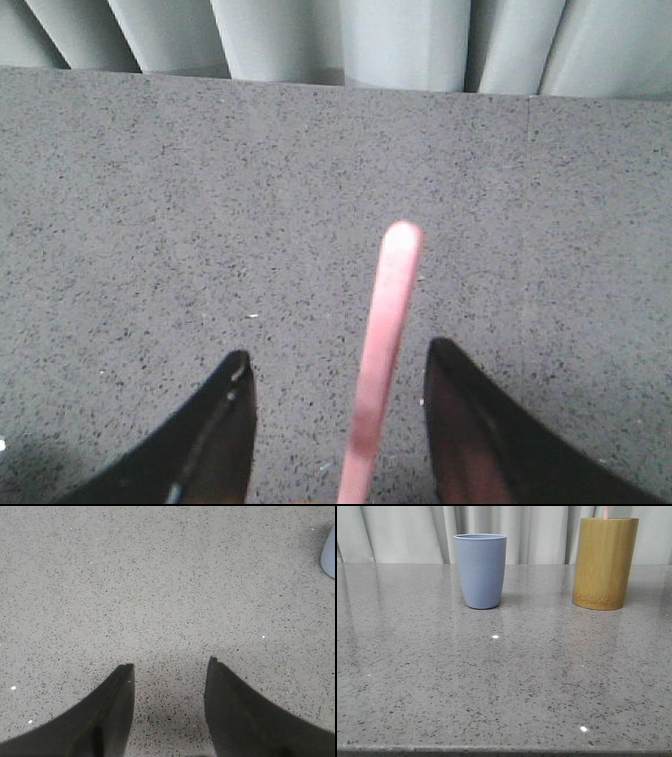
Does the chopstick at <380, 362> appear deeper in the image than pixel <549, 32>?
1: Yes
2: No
2
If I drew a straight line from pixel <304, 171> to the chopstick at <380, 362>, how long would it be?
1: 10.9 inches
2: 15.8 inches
1
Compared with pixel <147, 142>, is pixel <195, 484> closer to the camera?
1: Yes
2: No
1
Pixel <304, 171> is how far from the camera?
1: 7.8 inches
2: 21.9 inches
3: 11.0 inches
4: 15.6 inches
4
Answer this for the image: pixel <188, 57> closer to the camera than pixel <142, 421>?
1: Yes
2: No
2
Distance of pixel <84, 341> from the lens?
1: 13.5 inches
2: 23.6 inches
1
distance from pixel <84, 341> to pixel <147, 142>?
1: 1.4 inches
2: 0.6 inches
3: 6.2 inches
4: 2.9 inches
3
